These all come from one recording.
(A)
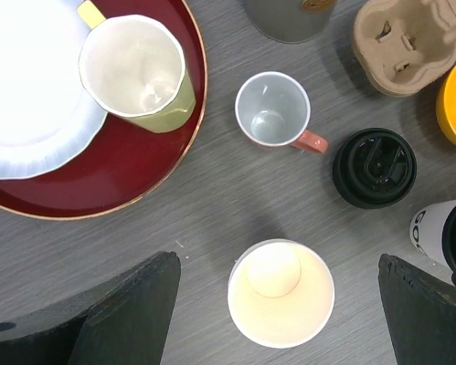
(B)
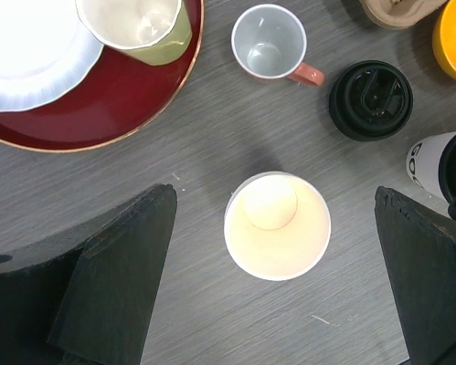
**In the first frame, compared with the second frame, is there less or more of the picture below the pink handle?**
less

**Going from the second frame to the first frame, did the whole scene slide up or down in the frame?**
down

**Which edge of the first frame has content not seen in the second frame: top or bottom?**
top

